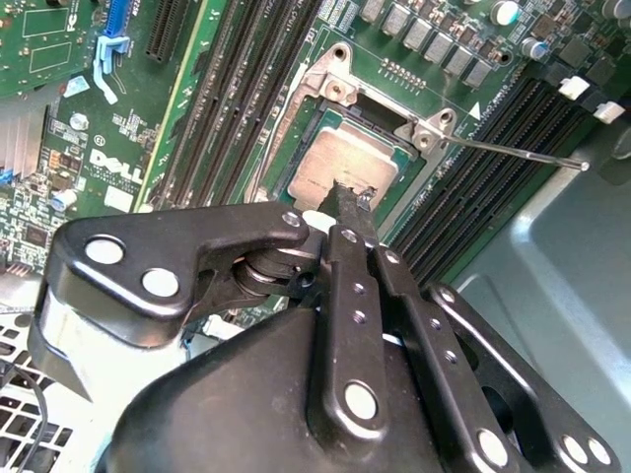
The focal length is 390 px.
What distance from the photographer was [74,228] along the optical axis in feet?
0.222

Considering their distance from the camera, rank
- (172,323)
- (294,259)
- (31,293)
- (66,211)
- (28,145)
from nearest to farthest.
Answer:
(172,323), (294,259), (28,145), (66,211), (31,293)

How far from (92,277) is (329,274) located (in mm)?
51

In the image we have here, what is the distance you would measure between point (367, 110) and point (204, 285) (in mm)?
115

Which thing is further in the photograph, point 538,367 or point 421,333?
point 538,367

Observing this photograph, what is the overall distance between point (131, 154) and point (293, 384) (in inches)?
6.45

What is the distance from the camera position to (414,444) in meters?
0.067

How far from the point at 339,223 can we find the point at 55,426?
224 millimetres

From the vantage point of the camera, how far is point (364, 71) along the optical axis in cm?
16.7

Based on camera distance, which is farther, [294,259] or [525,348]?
[525,348]

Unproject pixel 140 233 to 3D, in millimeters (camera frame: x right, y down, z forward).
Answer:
(-34, 0, 75)

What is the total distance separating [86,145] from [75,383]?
0.148 metres

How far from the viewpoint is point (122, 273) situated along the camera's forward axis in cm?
6.5

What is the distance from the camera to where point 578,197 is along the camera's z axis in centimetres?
17.9

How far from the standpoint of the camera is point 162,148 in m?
0.160

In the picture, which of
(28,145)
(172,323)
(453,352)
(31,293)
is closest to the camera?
(172,323)

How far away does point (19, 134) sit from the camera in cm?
17.2

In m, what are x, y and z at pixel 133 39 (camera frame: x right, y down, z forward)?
(-0.076, -0.082, 0.162)

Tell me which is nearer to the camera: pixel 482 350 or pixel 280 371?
pixel 280 371

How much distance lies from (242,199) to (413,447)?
0.504ft

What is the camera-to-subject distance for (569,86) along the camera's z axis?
0.496ft

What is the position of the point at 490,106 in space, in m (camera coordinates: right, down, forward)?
(0.079, -0.057, 0.174)

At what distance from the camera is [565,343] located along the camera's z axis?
150 millimetres
